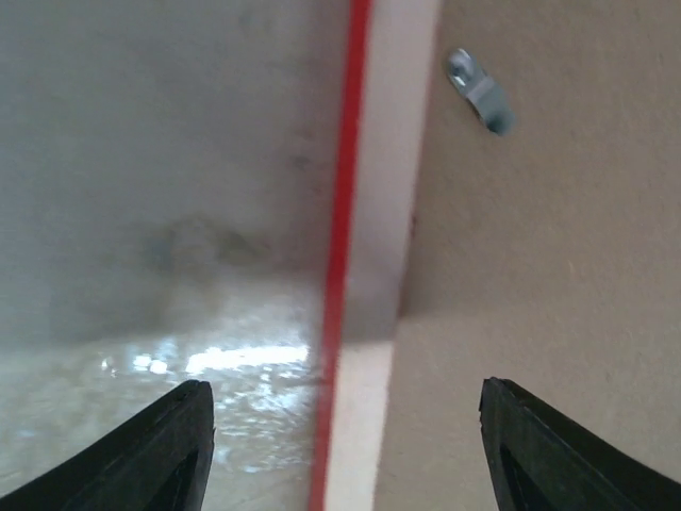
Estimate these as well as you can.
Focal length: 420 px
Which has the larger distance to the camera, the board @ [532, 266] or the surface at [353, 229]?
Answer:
The board @ [532, 266] is farther.
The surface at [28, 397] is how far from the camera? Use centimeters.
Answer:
The camera is 11.0 centimeters from the surface at [28, 397].
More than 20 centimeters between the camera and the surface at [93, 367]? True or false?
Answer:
false
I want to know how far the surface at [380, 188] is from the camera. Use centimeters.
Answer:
Estimated at 10.4 centimeters.
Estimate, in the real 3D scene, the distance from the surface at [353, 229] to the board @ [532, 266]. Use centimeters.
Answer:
About 6.7 centimeters, straight-line.
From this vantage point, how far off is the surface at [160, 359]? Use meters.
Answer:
Approximately 0.116 meters.
